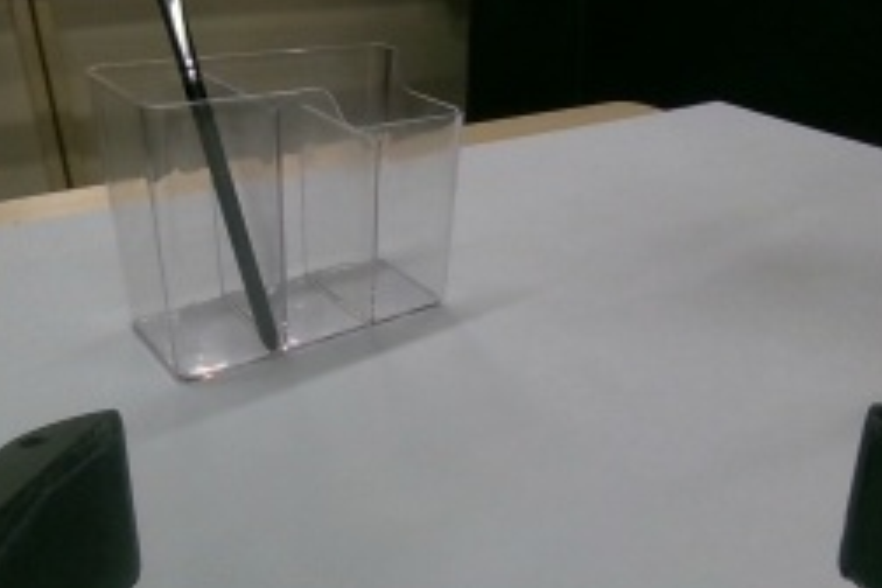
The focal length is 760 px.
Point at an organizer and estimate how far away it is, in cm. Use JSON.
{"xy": [337, 141], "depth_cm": 26.8}
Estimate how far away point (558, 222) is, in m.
0.436
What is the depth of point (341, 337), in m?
0.317
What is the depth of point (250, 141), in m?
0.247
